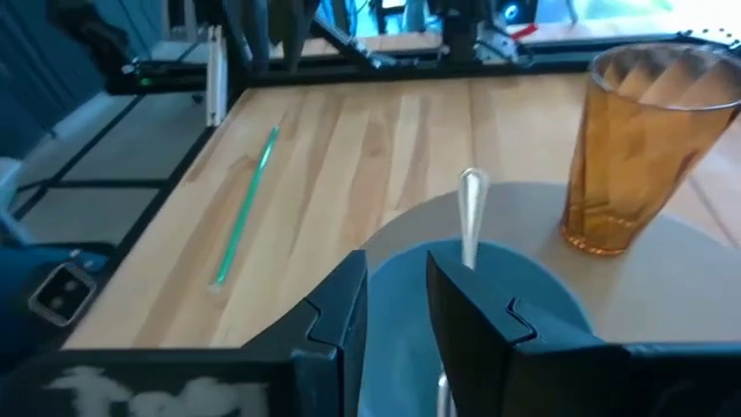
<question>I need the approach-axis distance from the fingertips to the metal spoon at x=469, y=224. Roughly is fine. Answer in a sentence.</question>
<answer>The approach-axis offset between the TCP and the metal spoon at x=469, y=224 is 0.15 meters.</answer>
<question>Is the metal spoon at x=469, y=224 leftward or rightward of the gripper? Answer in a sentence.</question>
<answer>Compared with the jaws, the metal spoon at x=469, y=224 is off to the right.</answer>
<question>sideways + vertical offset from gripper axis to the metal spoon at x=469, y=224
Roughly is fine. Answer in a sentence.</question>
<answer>To line the gripper up with the metal spoon at x=469, y=224 in its own frame, it should move 0.06 meters right and 0.05 meters down.</answer>
